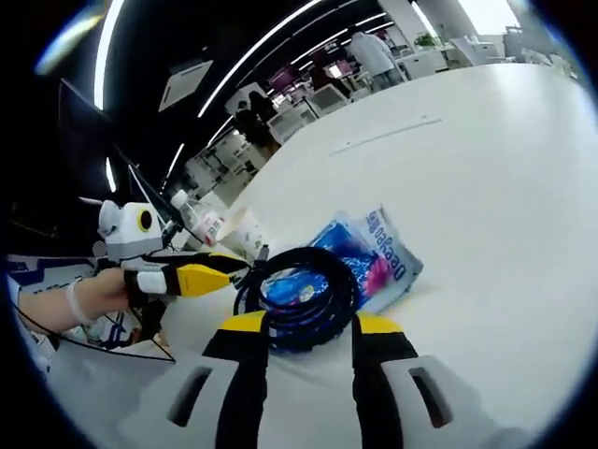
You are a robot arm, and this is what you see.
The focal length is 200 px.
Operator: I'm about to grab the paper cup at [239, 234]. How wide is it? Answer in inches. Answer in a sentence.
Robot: The width across the paper cup at [239, 234] works out to 2.3 inches.
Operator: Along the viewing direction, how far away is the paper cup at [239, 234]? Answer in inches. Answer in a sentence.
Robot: The range from the camera to the paper cup at [239, 234] is 10.5 inches.
